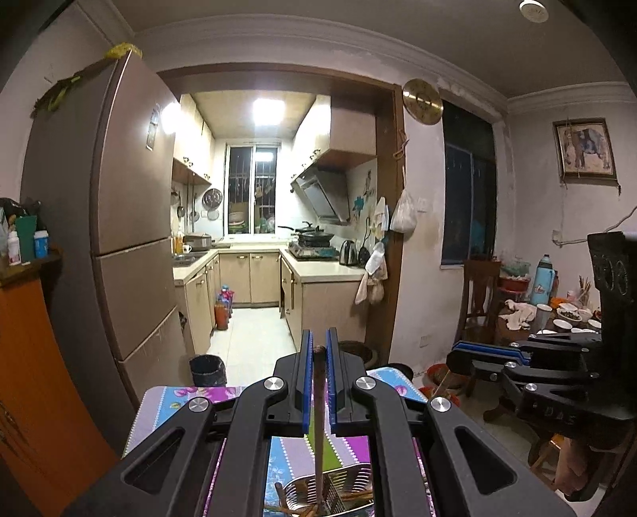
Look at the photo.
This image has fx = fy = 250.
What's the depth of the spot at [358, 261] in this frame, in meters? 2.004m, roughly.
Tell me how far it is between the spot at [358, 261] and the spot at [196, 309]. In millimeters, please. 1364mm
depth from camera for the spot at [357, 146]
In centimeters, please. The camera is 154.3cm from the spot at [357, 146].
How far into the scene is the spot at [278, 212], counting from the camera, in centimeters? Somewhere near 345.8cm.
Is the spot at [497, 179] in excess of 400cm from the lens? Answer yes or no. no
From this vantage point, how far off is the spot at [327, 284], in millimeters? Approximately 1689mm.
